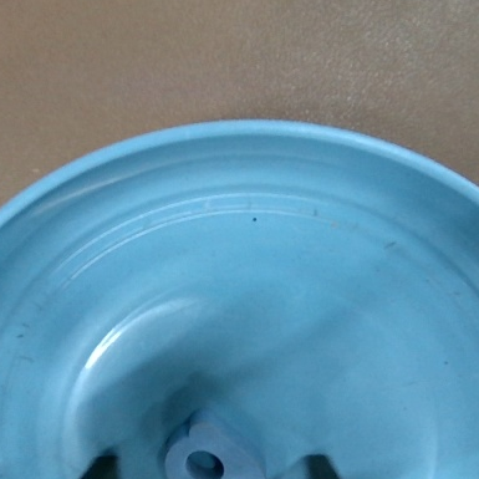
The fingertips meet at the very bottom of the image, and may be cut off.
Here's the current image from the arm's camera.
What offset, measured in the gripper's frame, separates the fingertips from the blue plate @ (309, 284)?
Right: 0.029 meters, up: 0.067 meters and back: 0.019 meters.
